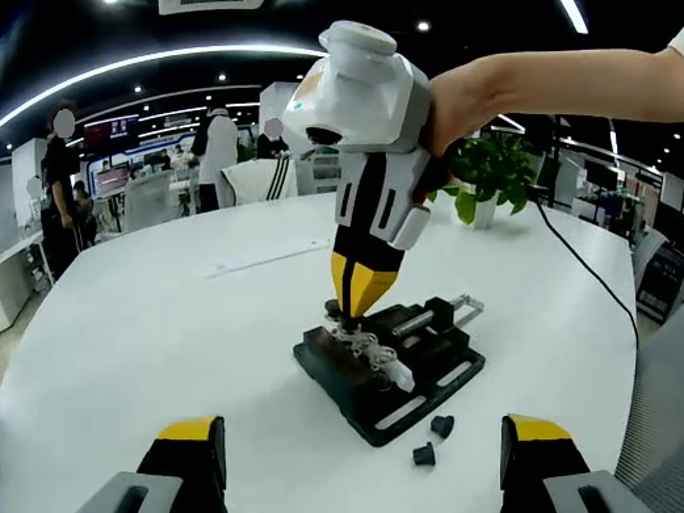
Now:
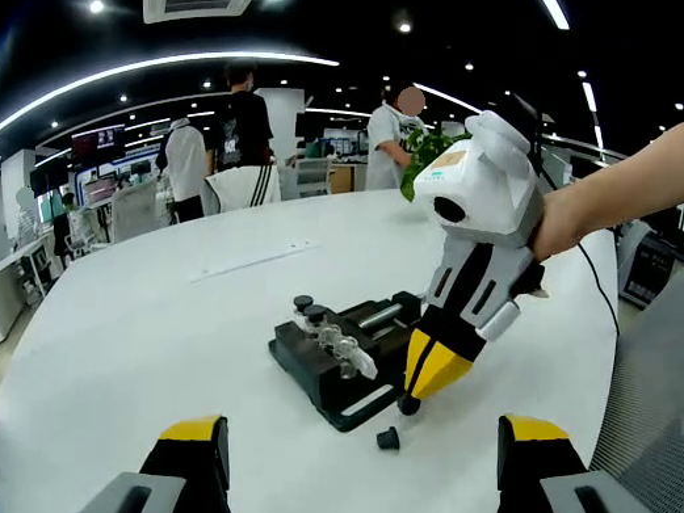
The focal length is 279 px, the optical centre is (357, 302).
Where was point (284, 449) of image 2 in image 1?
[313, 464]
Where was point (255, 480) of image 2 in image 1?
[282, 498]
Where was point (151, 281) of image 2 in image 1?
[164, 274]
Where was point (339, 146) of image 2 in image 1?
hidden
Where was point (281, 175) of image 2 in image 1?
[298, 169]
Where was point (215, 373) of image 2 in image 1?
[235, 378]
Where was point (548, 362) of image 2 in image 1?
[574, 375]
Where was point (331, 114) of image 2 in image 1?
hidden
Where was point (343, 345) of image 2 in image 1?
[380, 356]
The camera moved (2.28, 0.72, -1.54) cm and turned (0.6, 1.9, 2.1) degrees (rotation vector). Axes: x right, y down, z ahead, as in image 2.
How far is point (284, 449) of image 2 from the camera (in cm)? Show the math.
Match in image 1: (313, 464)
Lens distortion: too large to triangulate
Depth by eye ≈ 18.8 cm
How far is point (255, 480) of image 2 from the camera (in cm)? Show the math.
Match in image 1: (282, 498)
Lens distortion: too large to triangulate
Depth by eye ≈ 16.0 cm
